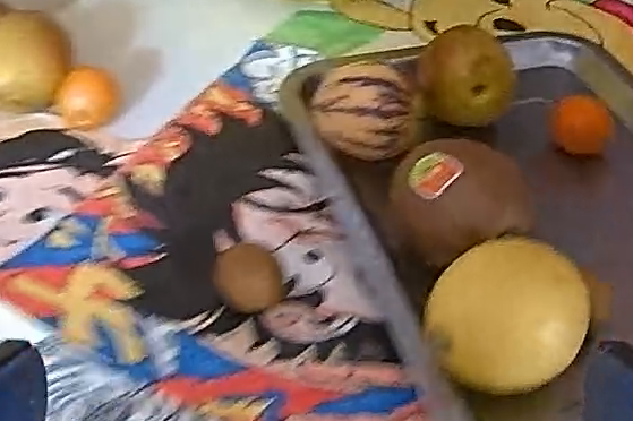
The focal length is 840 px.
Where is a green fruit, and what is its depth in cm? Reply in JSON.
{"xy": [467, 71], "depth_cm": 41.2}
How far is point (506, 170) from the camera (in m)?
0.344
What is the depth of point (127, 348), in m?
0.303
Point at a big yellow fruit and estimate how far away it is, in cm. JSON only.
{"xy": [505, 321], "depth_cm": 27.4}
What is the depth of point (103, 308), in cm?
32.0
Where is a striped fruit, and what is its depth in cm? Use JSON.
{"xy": [366, 112], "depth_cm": 39.2}
